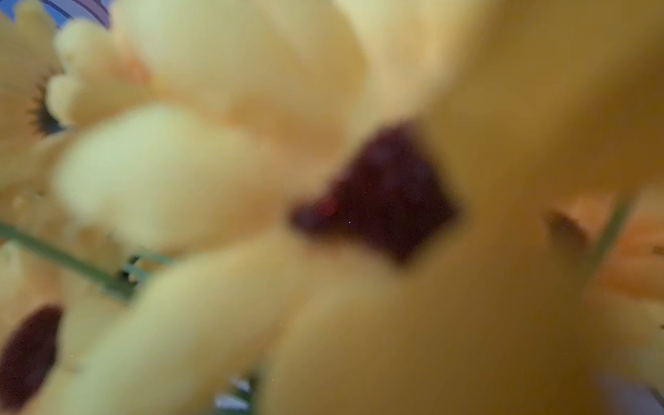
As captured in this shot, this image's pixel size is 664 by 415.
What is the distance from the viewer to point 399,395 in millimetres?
50

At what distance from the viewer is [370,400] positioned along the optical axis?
0.165ft

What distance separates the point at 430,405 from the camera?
4.9cm

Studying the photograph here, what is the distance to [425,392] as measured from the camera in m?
0.049

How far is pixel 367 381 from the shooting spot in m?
0.051
